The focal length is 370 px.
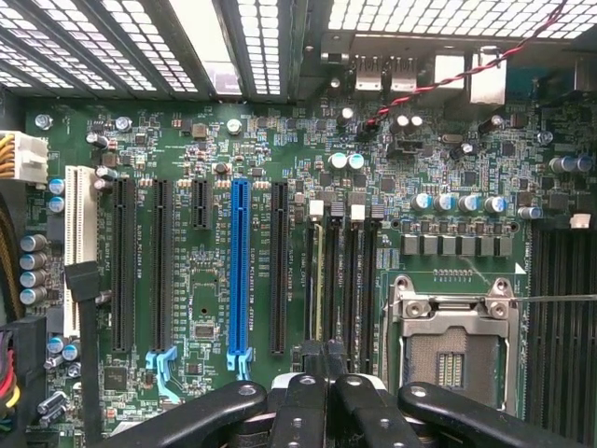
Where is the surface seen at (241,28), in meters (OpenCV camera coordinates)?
(-0.019, -0.067, 0.122)

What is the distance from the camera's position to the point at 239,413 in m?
0.091

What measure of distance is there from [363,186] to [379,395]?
119mm

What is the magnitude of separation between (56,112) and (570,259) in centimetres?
29.1

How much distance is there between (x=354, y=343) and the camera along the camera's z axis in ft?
0.650

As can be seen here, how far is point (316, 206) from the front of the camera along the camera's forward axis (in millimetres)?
180

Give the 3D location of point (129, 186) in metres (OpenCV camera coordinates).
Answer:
(-0.087, -0.022, 0.189)

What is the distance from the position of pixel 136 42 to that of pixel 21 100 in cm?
10.5

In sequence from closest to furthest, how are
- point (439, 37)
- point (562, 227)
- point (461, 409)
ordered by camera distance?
point (461, 409) → point (439, 37) → point (562, 227)

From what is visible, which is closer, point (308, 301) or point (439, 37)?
point (439, 37)

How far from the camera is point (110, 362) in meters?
0.197

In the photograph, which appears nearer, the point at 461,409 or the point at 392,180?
the point at 461,409

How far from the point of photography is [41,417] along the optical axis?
189 mm

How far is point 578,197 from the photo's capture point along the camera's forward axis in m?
0.199

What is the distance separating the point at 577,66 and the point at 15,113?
285 mm

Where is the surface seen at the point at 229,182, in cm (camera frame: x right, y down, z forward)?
(-3.7, -2.5, 19.7)

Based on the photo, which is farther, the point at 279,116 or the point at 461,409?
the point at 279,116

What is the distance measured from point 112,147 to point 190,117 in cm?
4.4

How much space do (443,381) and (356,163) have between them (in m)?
0.128

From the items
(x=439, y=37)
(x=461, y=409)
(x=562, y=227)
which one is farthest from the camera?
(x=562, y=227)

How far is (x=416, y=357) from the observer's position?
0.199 meters

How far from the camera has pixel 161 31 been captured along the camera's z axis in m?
0.125

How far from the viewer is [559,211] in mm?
200
